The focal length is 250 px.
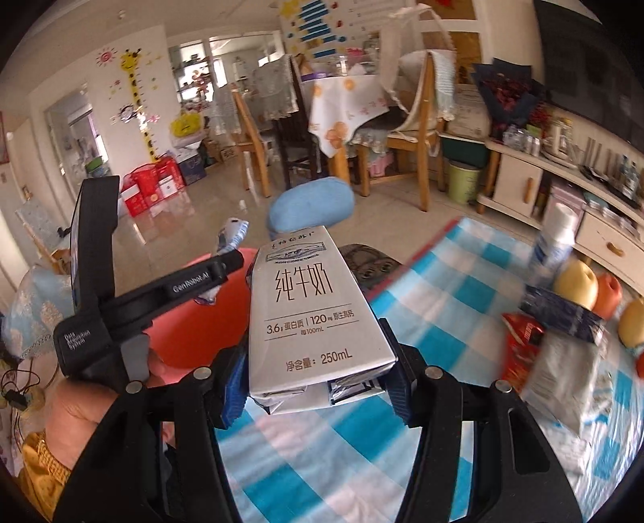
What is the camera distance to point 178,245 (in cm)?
152.4

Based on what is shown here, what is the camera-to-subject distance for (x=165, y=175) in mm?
2292

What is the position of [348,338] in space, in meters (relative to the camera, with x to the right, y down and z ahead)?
(0.012, 0.030, 0.093)

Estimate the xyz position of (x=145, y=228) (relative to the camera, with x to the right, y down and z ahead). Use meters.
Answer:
(-1.623, -0.319, 1.897)

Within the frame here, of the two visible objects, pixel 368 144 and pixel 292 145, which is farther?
pixel 292 145

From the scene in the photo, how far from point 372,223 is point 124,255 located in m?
1.94

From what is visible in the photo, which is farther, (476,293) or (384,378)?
(476,293)

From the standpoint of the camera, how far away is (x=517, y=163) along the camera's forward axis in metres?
0.86

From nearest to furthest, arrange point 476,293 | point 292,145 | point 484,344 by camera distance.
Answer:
1. point 484,344
2. point 476,293
3. point 292,145

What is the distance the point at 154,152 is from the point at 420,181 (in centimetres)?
292.9

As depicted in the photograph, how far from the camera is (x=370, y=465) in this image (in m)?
0.16

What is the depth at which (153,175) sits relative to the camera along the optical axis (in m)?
2.17

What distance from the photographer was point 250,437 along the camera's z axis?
0.20 meters

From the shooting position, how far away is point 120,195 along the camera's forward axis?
199.5 cm

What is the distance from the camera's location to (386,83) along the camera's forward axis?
92.6 cm

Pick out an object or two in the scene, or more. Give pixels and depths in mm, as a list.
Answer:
- checked desk (443,290): 308 mm
- milk carton (311,322): 102 mm

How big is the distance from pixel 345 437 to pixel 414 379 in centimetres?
17.1

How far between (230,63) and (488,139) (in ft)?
16.16
